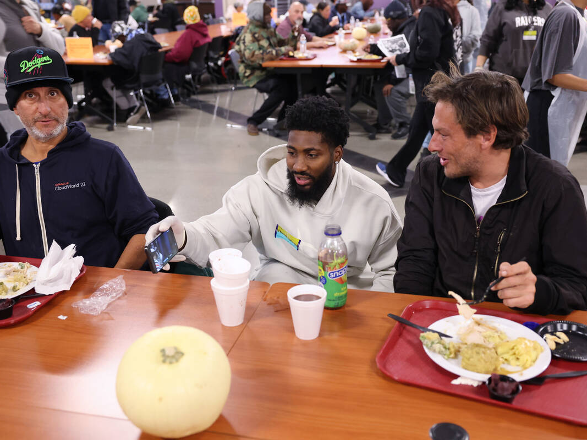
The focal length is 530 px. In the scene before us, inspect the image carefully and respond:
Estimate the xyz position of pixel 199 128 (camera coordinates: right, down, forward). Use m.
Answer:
(-1.20, -1.16, 6.76)

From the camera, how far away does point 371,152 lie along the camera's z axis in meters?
5.66

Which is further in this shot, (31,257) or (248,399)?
(31,257)

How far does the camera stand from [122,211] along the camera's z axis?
2.05 metres

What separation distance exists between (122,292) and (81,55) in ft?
18.4

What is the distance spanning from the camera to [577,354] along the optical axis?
3.99 ft

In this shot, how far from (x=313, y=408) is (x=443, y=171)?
3.24 ft

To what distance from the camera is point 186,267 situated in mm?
2002

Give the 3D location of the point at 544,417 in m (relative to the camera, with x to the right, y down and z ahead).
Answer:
(0.51, 0.40, 1.05)

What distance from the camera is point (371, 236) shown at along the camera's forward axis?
200 centimetres

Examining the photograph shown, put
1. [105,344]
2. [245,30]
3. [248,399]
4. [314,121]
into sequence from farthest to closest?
1. [245,30]
2. [314,121]
3. [105,344]
4. [248,399]

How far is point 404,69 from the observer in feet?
18.5

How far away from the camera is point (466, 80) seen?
1.67 m

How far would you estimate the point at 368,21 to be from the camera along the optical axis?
10324 mm

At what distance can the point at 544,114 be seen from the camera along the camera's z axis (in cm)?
340

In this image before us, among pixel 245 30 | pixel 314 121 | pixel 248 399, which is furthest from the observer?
pixel 245 30

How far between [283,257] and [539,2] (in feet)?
11.6

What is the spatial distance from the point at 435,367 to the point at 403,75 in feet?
15.9

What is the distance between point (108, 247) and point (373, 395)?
138 cm

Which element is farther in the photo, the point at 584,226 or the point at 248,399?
the point at 584,226

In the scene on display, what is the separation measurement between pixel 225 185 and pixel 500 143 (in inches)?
132

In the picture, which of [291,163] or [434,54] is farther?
[434,54]

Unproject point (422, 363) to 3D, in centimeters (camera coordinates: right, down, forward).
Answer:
(30, 34, 123)
